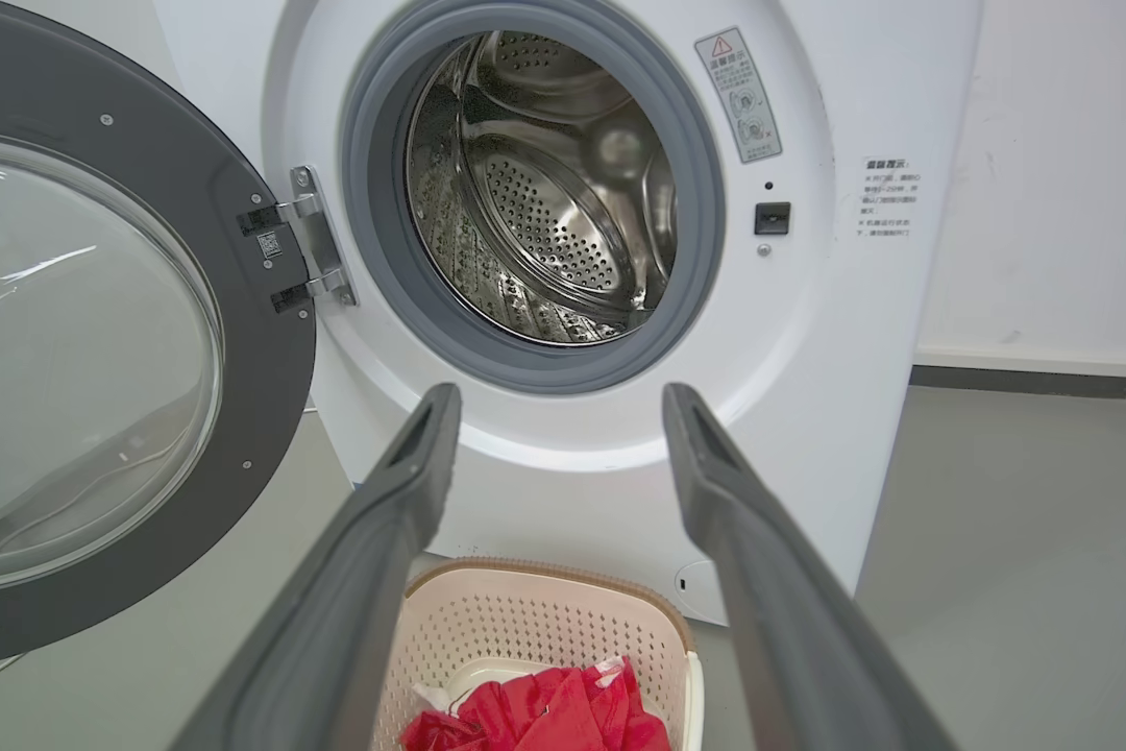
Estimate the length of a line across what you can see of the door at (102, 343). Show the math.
Physical span ≈ 44.1 cm
Edge pixels: (102, 45), (102, 620)
Span in pixels = 620 - 45 = 575 px
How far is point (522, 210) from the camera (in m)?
0.836
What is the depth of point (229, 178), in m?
0.431
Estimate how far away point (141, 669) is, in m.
0.677
